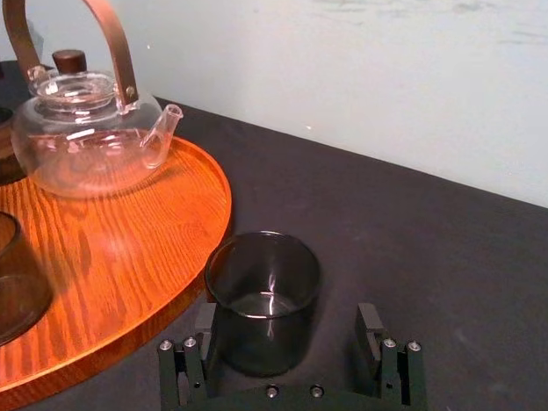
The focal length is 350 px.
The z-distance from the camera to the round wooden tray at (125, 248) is 0.282 metres.
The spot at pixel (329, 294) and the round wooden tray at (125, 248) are 0.168 metres apart.
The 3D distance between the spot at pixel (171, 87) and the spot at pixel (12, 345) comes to 0.454 metres.
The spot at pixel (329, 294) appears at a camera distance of 0.251 metres.
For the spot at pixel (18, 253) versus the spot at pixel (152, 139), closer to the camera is the spot at pixel (18, 253).
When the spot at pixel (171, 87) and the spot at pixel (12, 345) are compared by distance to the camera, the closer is the spot at pixel (12, 345).
